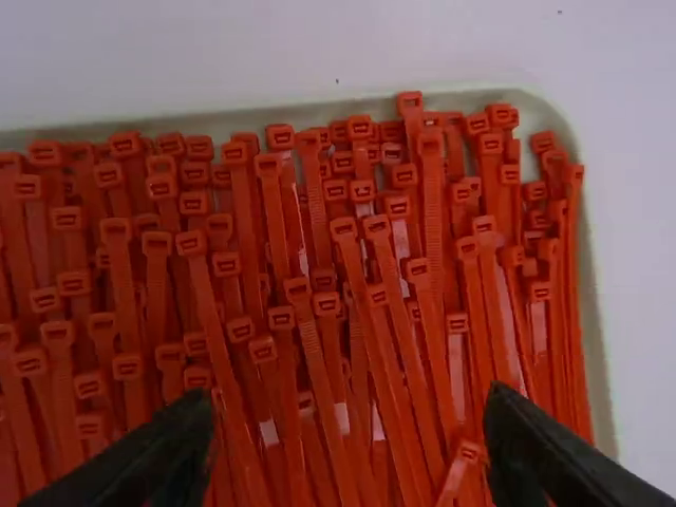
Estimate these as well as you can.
For the tool tip to get to the white rectangular plastic dish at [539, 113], move it 8.0 centimetres to the right, 5.1 centimetres up and 11.0 centimetres forward.
